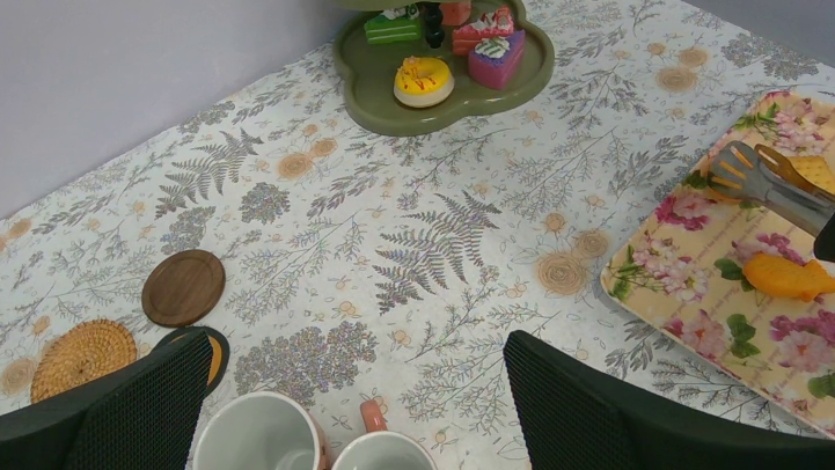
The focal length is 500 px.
If you cut the photo in half but wanted to keep the orange fish-shaped cookie, which half would you keep, left or right?
right
Scanning the gripper right-to-left across the camera view, does it line up with the orange fish-shaped cookie before or after crossing where it is now?
before
